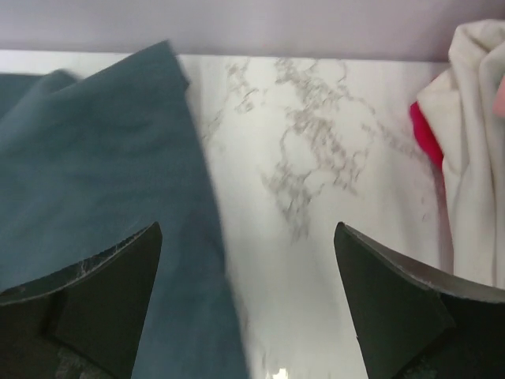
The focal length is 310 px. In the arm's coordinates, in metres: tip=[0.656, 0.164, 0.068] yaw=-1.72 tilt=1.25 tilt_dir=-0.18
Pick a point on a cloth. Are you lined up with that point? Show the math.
Cloth: at (102, 161)
Where the gripper would land, going straight down: (242, 250)
Error right in the picture ≈ -0.088 m
Error up in the picture ≈ 0.055 m
Picture right, in the arm's axes = (cos(yaw), sin(yaw)) = (cos(-1.72), sin(-1.72)) = (-0.149, -0.989)
Picture up, in the arm's axes = (-sin(yaw), cos(yaw)) = (0.989, -0.149)
Move = error right × picture right + error up × picture up = -0.088 × (-0.149, -0.989) + 0.055 × (0.989, -0.149) = (0.068, 0.079) m
Target = tip + move = (0.656, 0.164) + (0.068, 0.079) = (0.724, 0.243) m
Length of the move = √(0.068² + 0.079²) = 0.104 m
Lined up (within 0.02 m)? 0.104 ≥ 0.02, so no
